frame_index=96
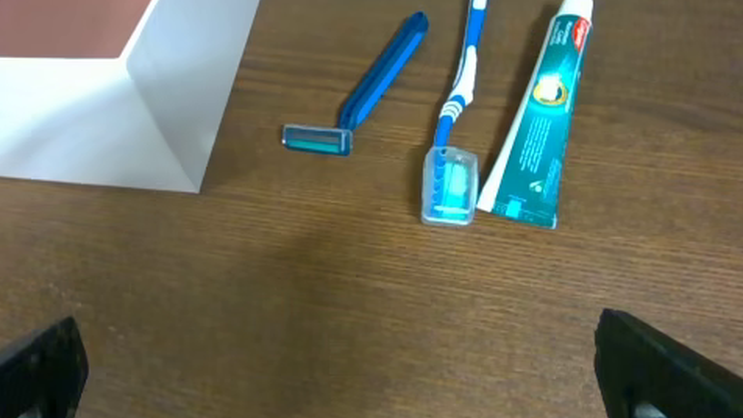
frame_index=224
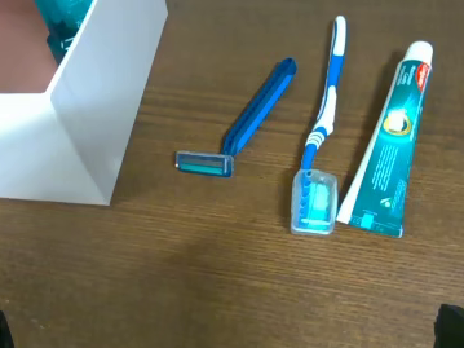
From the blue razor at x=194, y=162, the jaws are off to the right as seen in the photo.
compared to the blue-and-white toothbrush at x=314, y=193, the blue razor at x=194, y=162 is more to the left in this shot.
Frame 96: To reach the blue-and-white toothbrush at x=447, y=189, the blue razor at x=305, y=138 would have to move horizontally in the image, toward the right.
